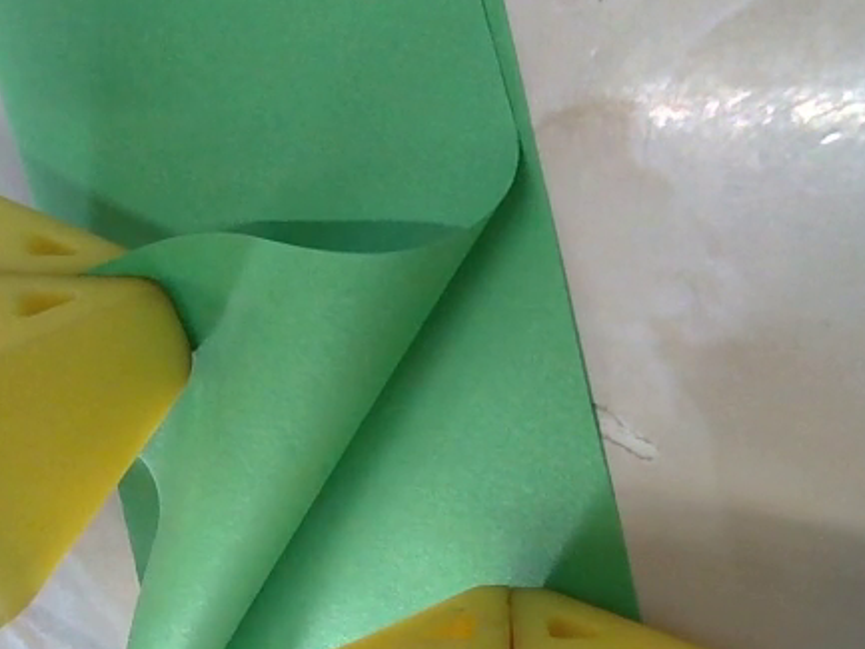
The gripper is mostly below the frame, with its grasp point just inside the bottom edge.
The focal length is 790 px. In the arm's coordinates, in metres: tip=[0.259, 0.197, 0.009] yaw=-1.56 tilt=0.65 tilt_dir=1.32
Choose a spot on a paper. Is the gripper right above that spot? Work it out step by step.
Paper: pixel (404, 424)
Going straight down, the gripper lands at: (515, 623)
Offset right in the picture ≈ -0.014 m
Offset up in the picture ≈ 0.024 m
Picture right, in the arm's axes = (cos(yaw), sin(yaw)) = (cos(-1.56), sin(-1.56)) = (0.011, -1.000)
Picture up, in the arm's axes = (-sin(yaw), cos(yaw)) = (1.000, 0.011)
Move = offset right · picture right + offset up · picture up = -0.014 · (0.011, -1.000) + 0.024 · (1.000, 0.011) = (0.024, 0.014) m
Goal = tip + move = (0.259, 0.197) + (0.024, 0.014) = (0.283, 0.211) m
Length of the move = √(0.024² + 0.014²) = 0.028 m
Lined up (within 0.02 m)? 0.028 ≥ 0.02, so no
